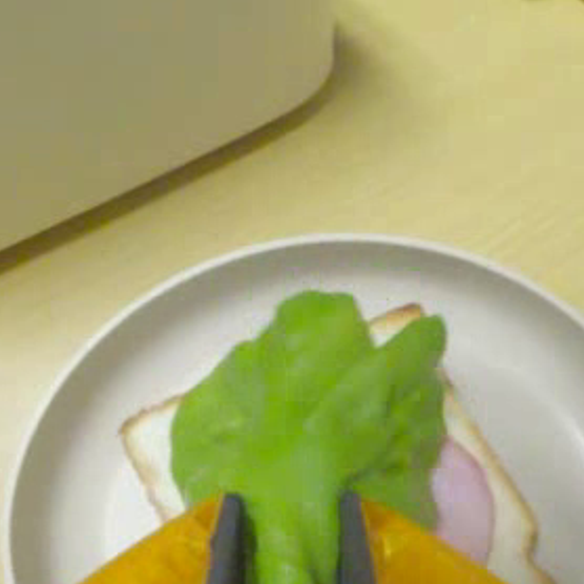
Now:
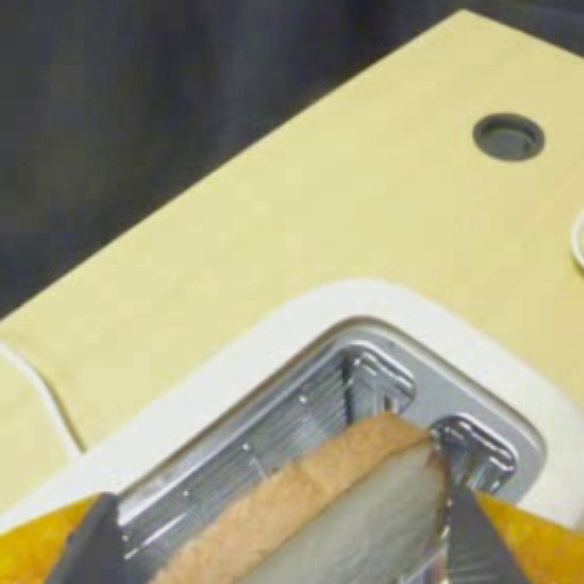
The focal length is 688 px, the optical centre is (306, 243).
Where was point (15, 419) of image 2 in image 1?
out of view
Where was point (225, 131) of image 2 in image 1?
out of view
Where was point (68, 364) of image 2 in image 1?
out of view
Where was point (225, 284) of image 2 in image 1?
out of view
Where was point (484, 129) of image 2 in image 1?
out of view
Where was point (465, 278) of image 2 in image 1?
out of view
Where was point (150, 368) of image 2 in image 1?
out of view
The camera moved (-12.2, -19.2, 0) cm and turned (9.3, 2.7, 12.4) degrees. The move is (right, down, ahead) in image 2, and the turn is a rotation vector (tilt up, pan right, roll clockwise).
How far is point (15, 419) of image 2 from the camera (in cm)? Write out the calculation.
Same point in image 1: out of view, so can't triangulate
Depth ≈ 37.3 cm
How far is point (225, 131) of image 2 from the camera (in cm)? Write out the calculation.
Same point in image 1: out of view, so can't triangulate
Depth ≈ 74.5 cm
